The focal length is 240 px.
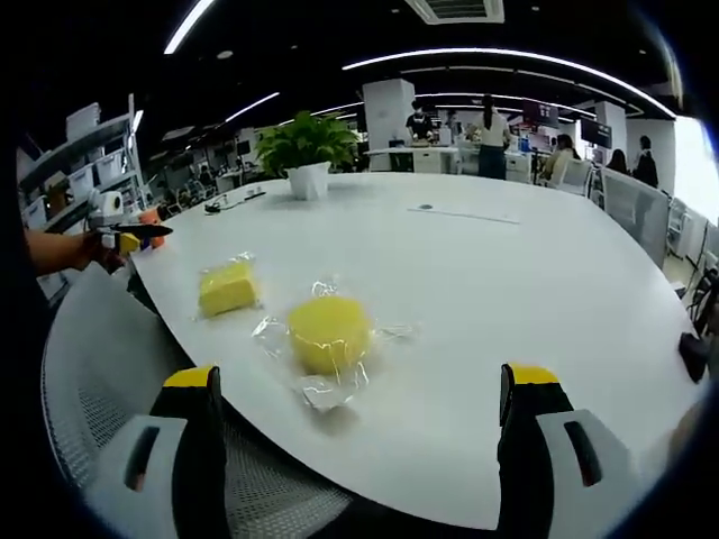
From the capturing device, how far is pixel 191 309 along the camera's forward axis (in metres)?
0.319

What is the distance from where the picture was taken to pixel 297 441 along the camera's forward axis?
0.147m

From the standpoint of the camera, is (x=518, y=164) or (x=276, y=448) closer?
(x=276, y=448)

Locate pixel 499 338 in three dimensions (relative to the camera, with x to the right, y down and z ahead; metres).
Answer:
(0.149, 0.079, 0.216)

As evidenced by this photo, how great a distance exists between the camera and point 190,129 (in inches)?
161.47

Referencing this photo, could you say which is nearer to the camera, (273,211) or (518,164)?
(273,211)

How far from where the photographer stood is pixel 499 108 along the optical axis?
4.230m

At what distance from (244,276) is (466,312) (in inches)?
11.99

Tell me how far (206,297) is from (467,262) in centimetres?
40.8

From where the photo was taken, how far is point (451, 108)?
4.923 m

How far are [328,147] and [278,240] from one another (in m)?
0.420

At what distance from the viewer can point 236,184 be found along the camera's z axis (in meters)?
4.887

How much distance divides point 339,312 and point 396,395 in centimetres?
9.8

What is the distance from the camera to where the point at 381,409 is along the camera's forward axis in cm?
17.2

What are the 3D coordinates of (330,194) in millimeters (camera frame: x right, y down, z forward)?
(-119, -277, 890)

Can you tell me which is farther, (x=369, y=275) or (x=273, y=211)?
(x=273, y=211)

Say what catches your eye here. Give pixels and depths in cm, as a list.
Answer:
- rectangular block [229, 288]: 30.4 cm
- round block [328, 335]: 20.9 cm
- plant [306, 152]: 73.7 cm

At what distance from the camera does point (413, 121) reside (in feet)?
11.582
